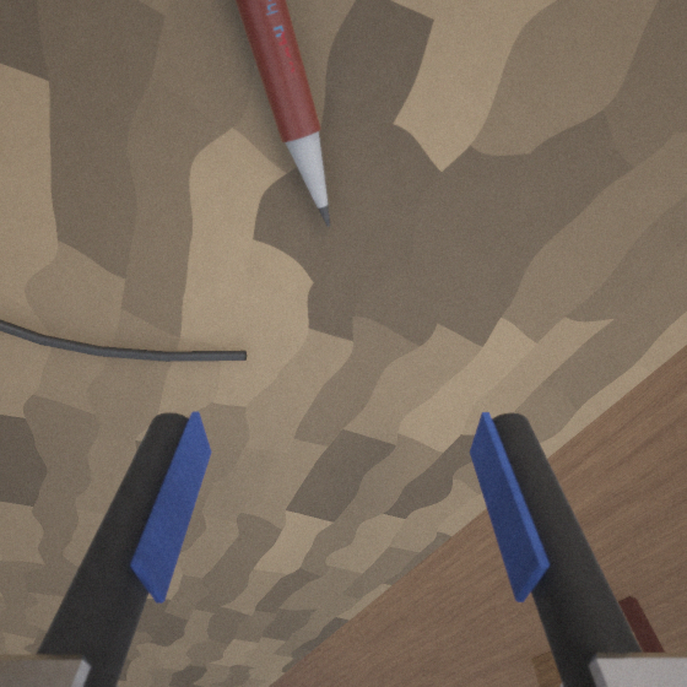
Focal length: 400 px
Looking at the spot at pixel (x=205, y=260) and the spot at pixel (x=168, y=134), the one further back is the spot at pixel (x=205, y=260).
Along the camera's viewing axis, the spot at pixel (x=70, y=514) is 24.3 centimetres out.
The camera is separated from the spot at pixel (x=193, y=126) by 11.9 centimetres.
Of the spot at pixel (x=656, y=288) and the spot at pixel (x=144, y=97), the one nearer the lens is the spot at pixel (x=144, y=97).
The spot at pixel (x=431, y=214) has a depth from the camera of 13.5 centimetres.
